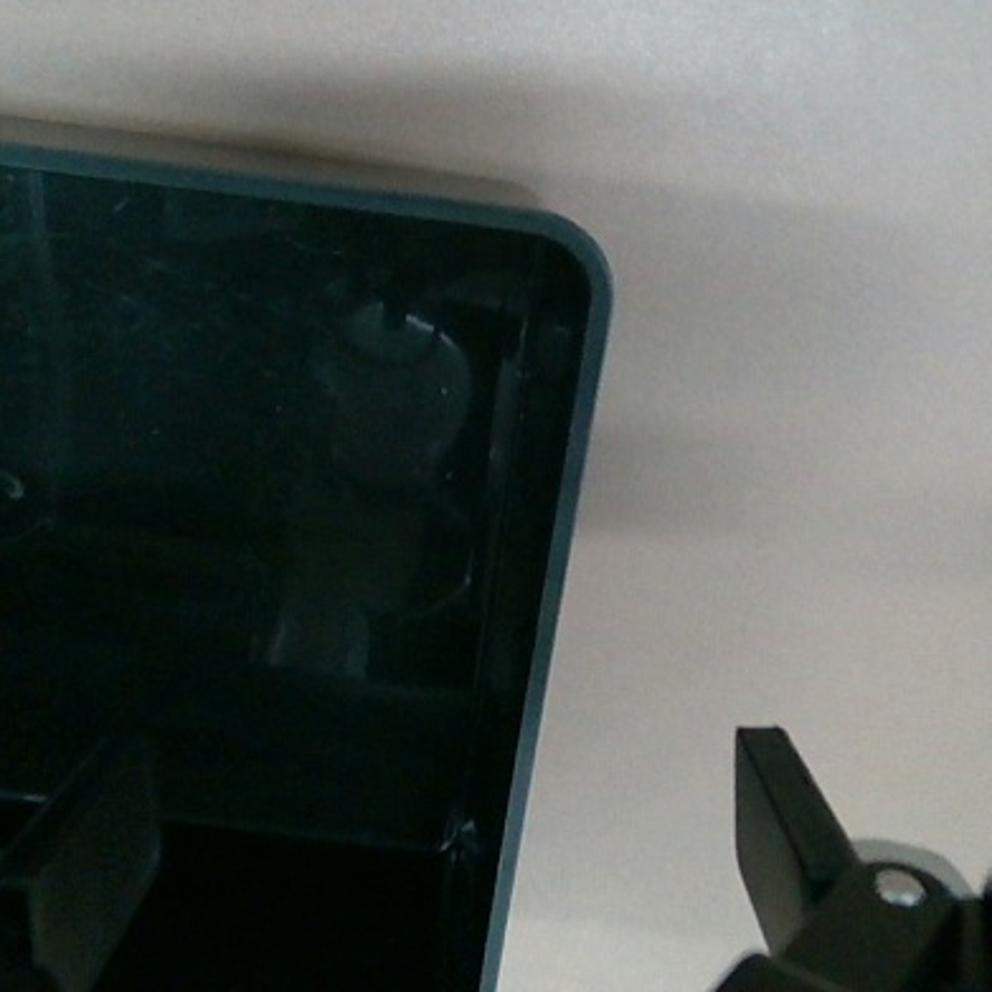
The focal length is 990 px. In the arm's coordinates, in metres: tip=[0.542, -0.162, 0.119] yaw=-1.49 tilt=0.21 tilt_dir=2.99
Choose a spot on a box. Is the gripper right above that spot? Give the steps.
Box: at (544, 615)
Spot straight below the gripper: (488, 468)
Offset right in the image ≈ 0.016 m
Offset up in the image ≈ 0.000 m
Image right, in the arm's axes = (cos(yaw), sin(yaw)) = (cos(-1.49), sin(-1.49)) = (0.081, -0.997)
Image up, in the arm's axes = (-sin(yaw), cos(yaw)) = (0.997, 0.081)
Move = offset right * image right + offset up * image up = 0.016 * (0.081, -0.997) + 0.000 * (0.997, 0.081) = (0.001, -0.016) m
Target = tip + move = (0.542, -0.162) + (0.001, -0.016) = (0.543, -0.178) m
Length of the move = sqrt(0.001^2 + (-0.016)^2) = 0.016 m
Lined up (within 0.02 m)? 0.016 < 0.02, so yes
